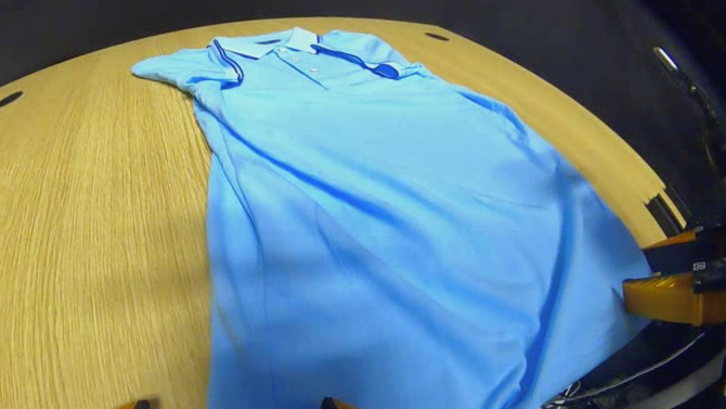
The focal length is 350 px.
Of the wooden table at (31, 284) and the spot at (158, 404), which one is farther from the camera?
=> wooden table at (31, 284)
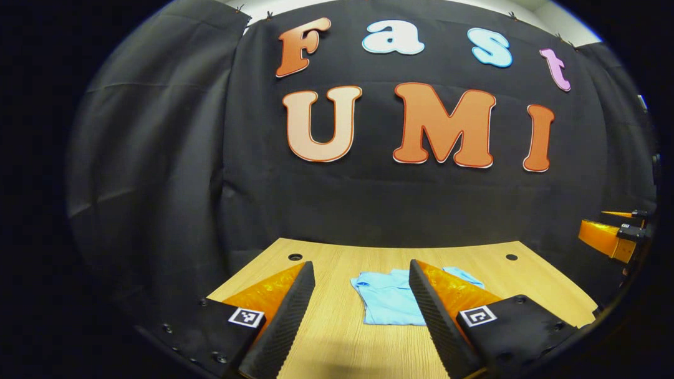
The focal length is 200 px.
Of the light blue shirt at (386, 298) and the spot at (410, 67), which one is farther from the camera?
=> spot at (410, 67)
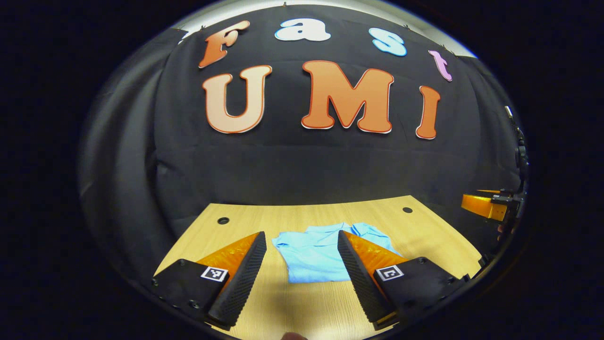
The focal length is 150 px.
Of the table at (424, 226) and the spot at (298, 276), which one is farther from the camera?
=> table at (424, 226)
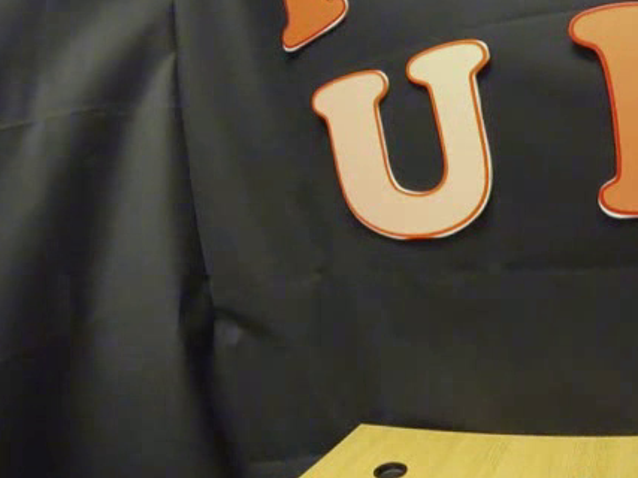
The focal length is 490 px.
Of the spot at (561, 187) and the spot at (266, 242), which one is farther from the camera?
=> spot at (266, 242)
